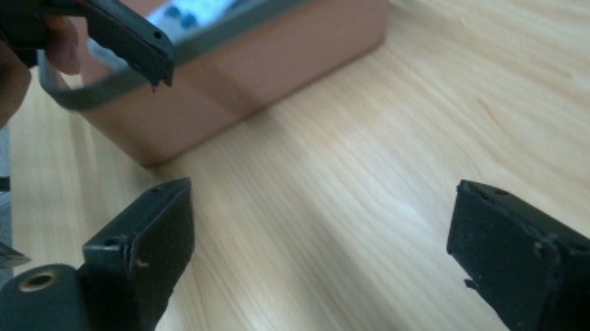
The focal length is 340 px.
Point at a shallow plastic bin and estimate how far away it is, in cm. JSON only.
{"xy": [280, 40], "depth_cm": 23.7}
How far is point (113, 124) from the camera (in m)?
0.224
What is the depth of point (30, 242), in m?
0.257
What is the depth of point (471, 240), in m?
0.085
